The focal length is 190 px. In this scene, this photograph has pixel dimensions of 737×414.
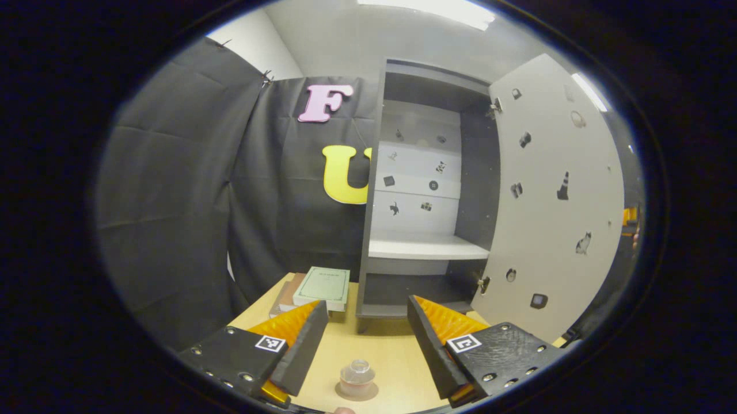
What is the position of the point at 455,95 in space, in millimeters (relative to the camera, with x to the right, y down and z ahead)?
(327, -481, 497)

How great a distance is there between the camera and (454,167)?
27.68 inches

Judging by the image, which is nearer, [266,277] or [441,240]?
[441,240]

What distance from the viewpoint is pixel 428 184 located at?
2.331ft

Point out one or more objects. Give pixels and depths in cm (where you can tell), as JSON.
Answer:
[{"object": "small clear bottle", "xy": [357, 374]}, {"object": "round brown coaster", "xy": [371, 393]}, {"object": "grey cabinet", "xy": [426, 247], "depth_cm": 50.8}]

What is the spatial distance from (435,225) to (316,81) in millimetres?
1250

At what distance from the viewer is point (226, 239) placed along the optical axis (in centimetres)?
74.6

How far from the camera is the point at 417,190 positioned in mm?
713

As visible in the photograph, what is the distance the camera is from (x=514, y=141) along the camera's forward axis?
339 mm

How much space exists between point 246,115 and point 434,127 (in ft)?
3.53

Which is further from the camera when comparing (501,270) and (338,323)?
(338,323)

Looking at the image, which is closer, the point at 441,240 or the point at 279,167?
the point at 441,240

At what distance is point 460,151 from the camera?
2.286 ft

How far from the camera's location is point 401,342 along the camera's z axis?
442 mm

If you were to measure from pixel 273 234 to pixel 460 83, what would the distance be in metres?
1.11

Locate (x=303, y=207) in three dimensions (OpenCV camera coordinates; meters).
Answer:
(-0.317, -0.011, 0.867)

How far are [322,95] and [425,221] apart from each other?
3.378ft

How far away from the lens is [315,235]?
87.5cm
